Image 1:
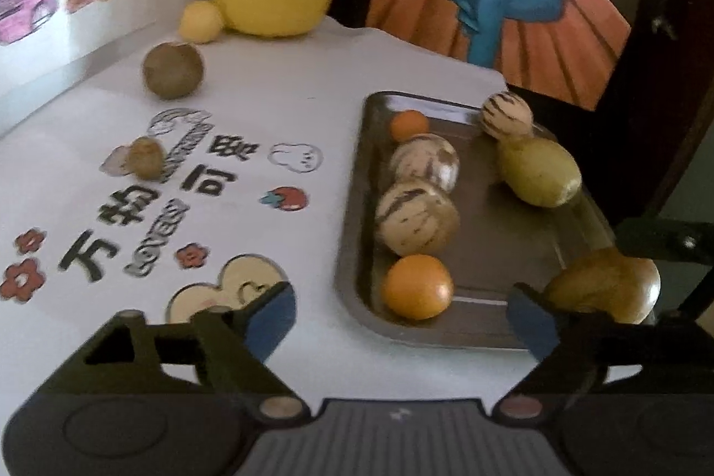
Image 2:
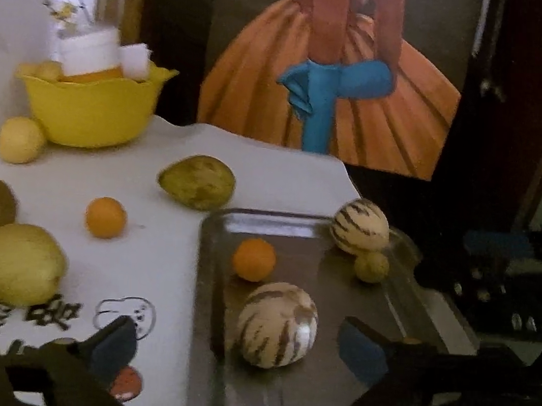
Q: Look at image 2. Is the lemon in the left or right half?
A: left
